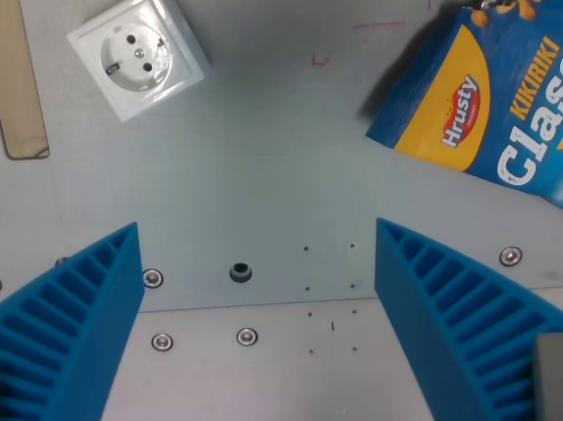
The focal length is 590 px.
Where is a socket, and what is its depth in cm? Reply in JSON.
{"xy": [138, 49], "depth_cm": 37.0}
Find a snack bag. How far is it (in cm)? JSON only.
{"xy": [475, 108], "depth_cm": 39.5}
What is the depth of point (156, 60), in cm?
37.3
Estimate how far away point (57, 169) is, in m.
0.44
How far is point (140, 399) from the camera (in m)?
0.54
